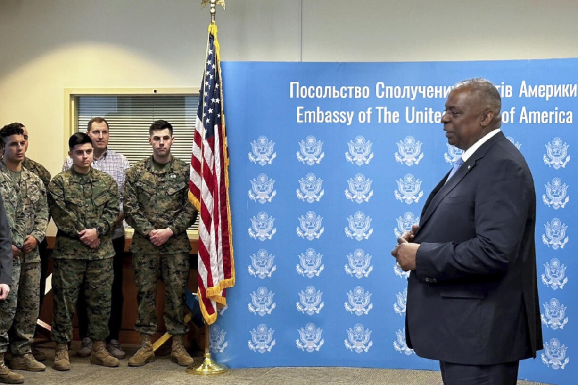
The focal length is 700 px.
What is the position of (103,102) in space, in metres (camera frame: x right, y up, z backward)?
(-1.64, 0.80, -6.17)

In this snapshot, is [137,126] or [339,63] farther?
[137,126]

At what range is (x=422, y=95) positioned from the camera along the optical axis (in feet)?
14.9

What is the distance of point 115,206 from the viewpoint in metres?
4.96

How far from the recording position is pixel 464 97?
2.20 metres

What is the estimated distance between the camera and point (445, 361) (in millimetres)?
2184

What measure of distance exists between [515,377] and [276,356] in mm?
2682

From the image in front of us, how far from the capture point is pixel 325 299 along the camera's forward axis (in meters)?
4.70

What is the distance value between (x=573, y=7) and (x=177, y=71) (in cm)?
323

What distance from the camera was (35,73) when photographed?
622 cm

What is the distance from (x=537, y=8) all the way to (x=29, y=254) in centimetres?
418

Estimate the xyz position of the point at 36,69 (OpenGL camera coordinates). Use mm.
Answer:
(-2261, 1104, -6219)

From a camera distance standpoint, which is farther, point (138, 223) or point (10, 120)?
point (10, 120)

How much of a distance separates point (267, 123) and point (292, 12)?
1530 millimetres

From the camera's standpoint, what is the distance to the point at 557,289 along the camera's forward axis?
436 centimetres

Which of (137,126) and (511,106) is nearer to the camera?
(511,106)

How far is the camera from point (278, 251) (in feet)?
15.4

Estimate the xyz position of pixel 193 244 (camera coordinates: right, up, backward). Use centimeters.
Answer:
(-78, -42, -565)

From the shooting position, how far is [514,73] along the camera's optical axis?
4387mm

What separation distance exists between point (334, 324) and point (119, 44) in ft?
10.3

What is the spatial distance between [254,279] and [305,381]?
757 mm
